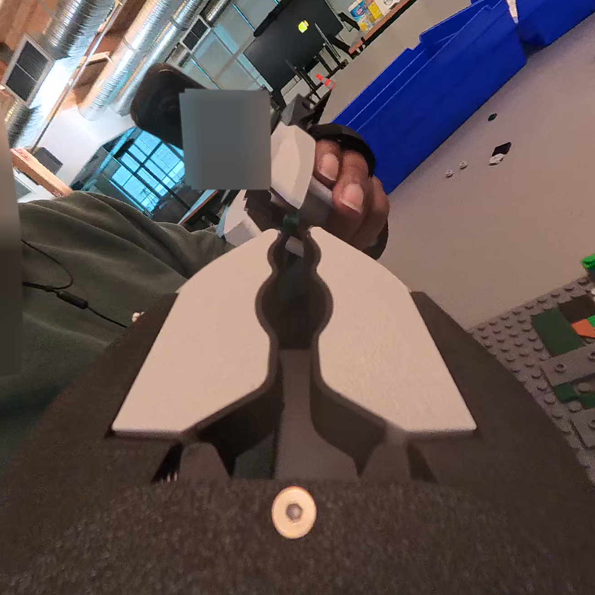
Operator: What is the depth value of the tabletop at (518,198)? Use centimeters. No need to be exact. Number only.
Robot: 32
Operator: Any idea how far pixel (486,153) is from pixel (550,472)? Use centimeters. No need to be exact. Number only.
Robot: 43
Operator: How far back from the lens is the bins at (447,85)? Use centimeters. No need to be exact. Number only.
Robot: 46
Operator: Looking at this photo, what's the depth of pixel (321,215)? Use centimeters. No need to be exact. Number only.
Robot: 18
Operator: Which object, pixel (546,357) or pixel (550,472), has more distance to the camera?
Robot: pixel (546,357)
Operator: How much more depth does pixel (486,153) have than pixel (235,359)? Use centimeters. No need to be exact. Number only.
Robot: 32
